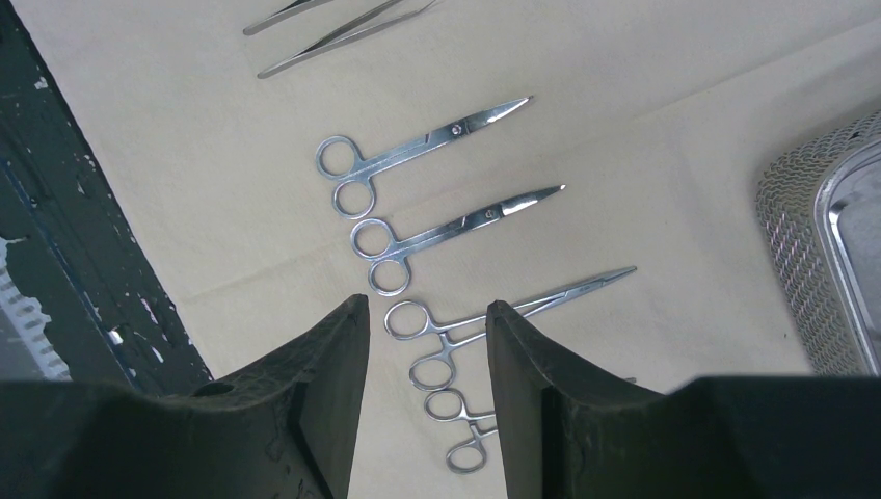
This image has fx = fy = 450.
end effector tip to the tweezers @ x=341, y=36 distance:
0.19 m
